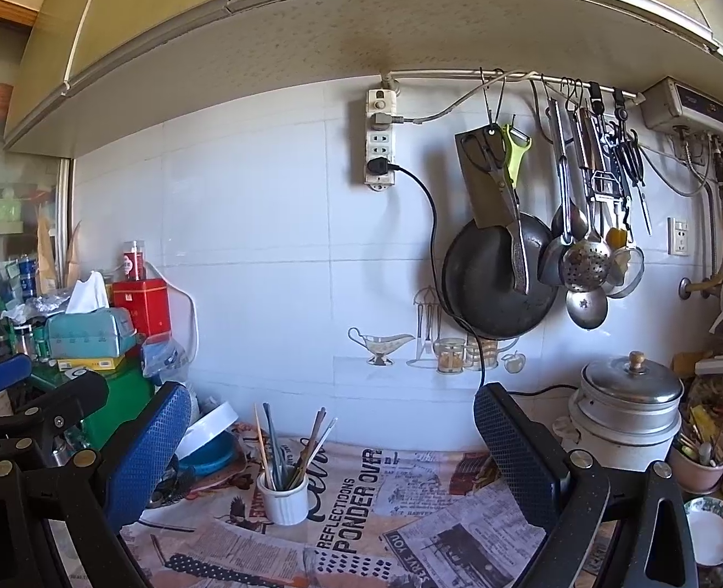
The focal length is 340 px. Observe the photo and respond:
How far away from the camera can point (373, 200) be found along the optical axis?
644 millimetres

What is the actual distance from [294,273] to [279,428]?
377mm

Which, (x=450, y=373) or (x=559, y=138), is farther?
(x=450, y=373)

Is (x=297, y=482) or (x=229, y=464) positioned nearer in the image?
(x=297, y=482)

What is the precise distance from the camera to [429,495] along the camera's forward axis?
603 millimetres

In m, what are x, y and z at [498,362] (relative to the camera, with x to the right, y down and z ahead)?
(0.285, 0.140, 0.650)

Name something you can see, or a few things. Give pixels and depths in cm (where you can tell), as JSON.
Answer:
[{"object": "metal-lidded pot", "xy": [627, 400]}, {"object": "dark pan", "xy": [498, 280], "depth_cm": 55.3}]

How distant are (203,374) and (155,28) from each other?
77.2 centimetres

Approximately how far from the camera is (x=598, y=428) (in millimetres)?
437

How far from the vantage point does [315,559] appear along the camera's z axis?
17.08 inches

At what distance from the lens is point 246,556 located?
42.1 cm

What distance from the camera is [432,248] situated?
2.096ft

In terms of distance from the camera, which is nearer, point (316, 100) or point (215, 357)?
point (316, 100)

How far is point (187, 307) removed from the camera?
0.75 meters

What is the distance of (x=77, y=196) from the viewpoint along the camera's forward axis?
2.561 feet

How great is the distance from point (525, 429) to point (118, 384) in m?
0.74

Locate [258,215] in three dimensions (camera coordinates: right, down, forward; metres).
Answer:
(-0.219, -0.168, 0.687)

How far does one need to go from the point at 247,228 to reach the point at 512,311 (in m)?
0.56
